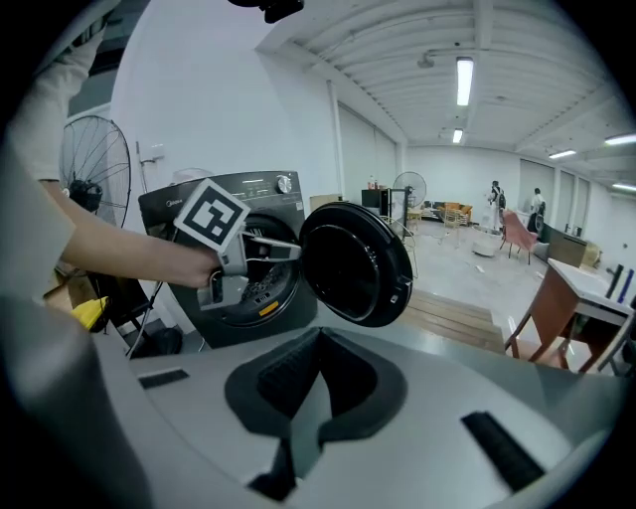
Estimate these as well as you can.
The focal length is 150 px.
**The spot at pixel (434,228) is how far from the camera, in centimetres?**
approximately 389.7 cm

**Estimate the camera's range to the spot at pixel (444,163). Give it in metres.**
approximately 3.870 m

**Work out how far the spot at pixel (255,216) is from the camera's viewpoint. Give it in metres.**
approximately 0.513 m

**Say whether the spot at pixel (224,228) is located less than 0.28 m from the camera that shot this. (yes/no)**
yes

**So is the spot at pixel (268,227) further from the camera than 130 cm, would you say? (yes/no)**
no

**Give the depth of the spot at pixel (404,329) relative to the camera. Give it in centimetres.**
approximately 77.5 cm

